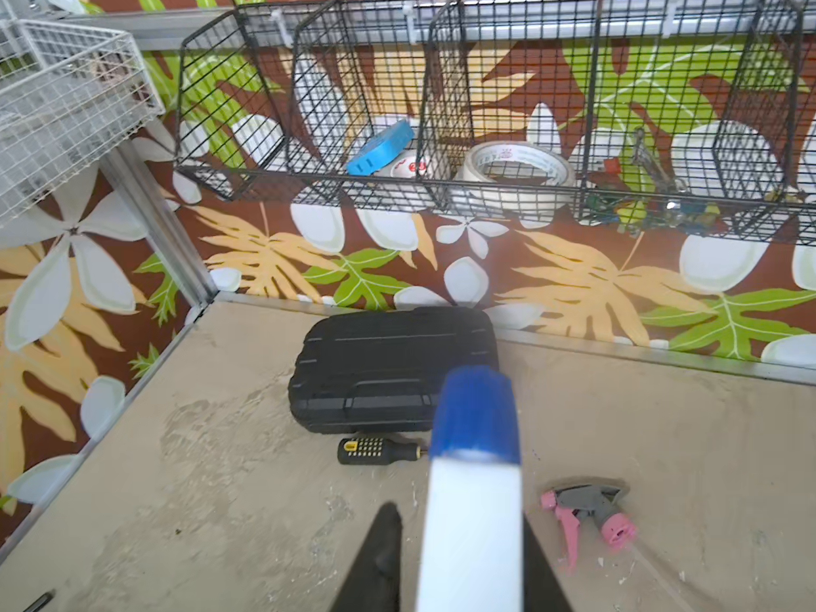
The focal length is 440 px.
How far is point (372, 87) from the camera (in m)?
0.464
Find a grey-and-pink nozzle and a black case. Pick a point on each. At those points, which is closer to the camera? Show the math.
Grey-and-pink nozzle: pixel (586, 500), depth: about 44.8 cm
Black case: pixel (376, 361), depth: about 53.1 cm
Compare the depths: 44.8 < 53.1
Closer: grey-and-pink nozzle
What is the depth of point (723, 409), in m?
0.517
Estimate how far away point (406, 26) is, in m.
0.387
